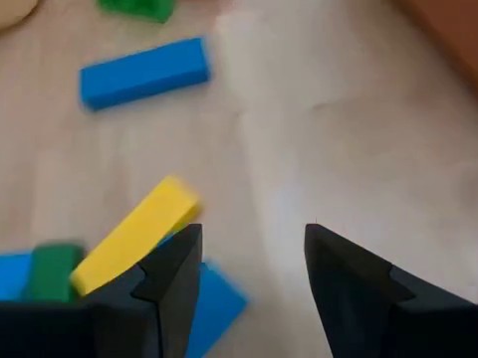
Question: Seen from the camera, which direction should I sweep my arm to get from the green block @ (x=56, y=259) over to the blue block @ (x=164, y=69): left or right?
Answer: right

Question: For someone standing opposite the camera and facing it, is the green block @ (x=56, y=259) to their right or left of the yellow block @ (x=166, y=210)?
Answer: right

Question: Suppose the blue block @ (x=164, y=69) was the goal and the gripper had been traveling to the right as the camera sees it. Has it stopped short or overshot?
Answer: overshot

